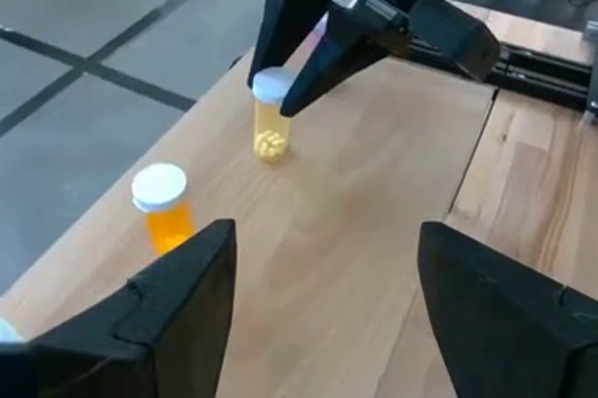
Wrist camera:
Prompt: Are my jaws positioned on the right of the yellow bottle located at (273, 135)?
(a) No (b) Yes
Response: b

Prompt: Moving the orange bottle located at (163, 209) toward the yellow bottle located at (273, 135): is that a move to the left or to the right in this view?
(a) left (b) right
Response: b

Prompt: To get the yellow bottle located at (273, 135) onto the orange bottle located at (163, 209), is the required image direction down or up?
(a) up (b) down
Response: b

